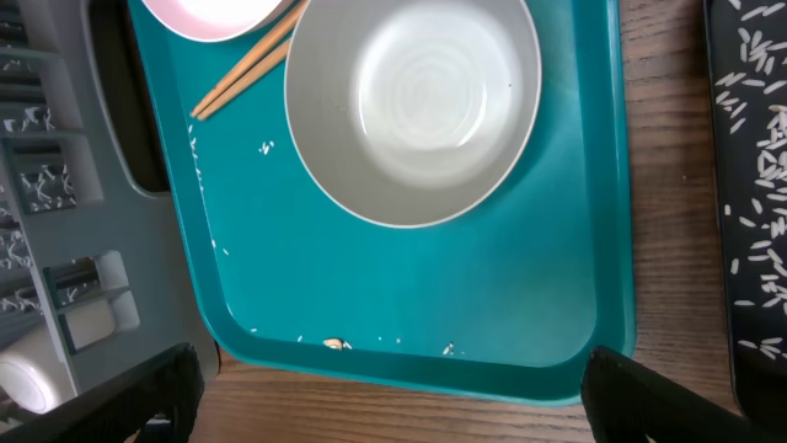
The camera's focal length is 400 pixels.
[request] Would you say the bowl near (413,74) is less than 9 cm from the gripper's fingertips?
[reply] No
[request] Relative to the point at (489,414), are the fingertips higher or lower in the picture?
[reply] Higher
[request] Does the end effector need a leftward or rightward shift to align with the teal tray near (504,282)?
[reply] Right
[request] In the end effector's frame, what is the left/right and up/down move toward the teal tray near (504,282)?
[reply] Right: 61 mm / down: 49 mm
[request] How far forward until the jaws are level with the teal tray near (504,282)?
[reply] 111 mm
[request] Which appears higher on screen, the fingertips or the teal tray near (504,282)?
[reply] The teal tray near (504,282)
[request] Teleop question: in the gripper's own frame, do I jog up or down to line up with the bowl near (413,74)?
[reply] Up
